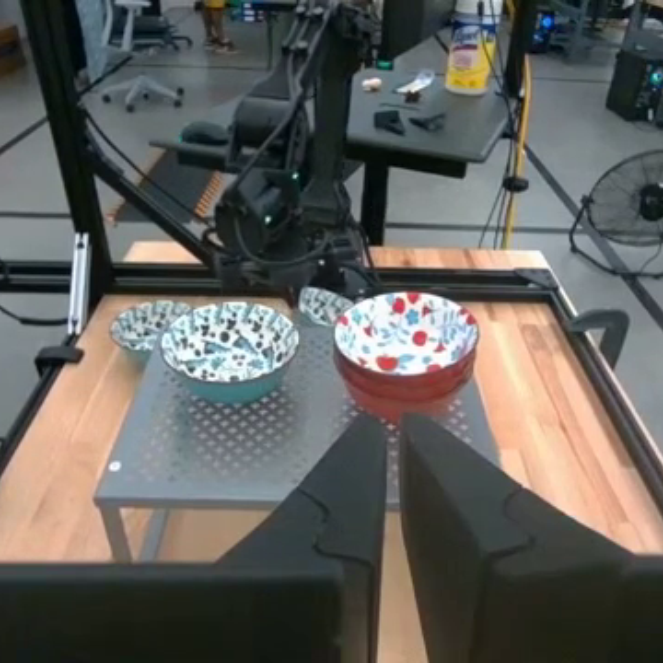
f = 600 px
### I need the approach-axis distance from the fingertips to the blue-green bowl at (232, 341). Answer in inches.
16.1 inches

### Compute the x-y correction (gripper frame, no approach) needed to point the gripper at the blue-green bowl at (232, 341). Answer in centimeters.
10.3 centimeters left, then 14.1 centimeters down

